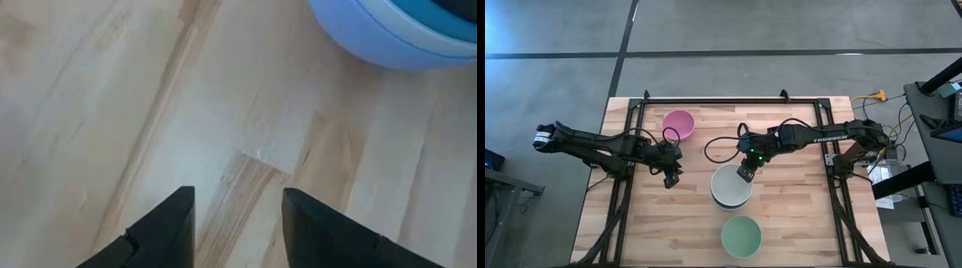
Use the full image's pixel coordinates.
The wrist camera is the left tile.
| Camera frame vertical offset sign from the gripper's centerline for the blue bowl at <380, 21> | Up. |
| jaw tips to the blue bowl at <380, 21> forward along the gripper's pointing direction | 3.8 inches. |
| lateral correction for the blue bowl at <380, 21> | Right. |
